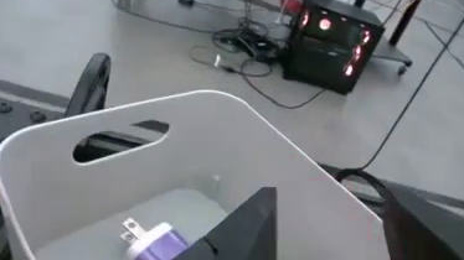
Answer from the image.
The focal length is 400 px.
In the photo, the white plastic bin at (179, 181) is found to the left of the gripper.
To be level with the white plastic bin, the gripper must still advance 5.9 inches.
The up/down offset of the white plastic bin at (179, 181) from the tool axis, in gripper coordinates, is 2.8 inches down.
